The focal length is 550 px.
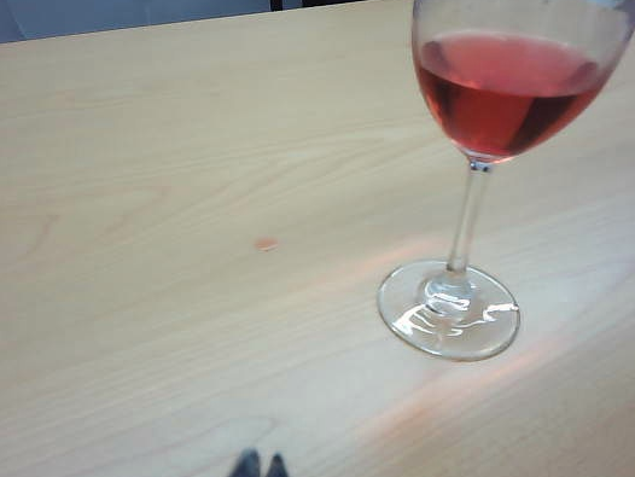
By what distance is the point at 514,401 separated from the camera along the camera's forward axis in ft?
0.824

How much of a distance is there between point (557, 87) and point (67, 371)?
0.783 feet

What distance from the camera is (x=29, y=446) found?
22.6 cm

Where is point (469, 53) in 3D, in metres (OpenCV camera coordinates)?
(0.051, -0.062, 0.187)

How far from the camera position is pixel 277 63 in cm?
60.2

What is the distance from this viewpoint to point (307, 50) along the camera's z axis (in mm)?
642

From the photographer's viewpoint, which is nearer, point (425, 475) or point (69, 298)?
point (425, 475)

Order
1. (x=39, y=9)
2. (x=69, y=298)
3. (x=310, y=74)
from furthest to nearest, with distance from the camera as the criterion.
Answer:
1. (x=39, y=9)
2. (x=310, y=74)
3. (x=69, y=298)

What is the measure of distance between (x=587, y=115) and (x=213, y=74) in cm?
36.6

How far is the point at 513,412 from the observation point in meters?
0.246

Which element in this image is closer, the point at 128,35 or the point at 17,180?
the point at 17,180

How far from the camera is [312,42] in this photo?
0.663 meters

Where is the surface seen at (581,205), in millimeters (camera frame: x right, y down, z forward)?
(185, -23, 388)

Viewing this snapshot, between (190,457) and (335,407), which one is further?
(335,407)

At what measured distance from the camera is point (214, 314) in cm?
29.1

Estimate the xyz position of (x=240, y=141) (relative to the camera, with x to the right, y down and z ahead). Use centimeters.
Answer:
(-6.3, -7.9, 45.3)

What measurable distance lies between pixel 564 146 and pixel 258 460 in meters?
0.371

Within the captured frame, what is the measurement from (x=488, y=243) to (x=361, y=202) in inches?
3.54

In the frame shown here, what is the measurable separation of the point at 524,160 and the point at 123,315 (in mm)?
325

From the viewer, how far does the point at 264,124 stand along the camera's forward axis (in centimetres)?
48.0

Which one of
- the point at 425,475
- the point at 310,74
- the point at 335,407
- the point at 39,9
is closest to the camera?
the point at 425,475

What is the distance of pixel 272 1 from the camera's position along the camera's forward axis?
1.879 m

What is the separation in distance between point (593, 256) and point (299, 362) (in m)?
0.200
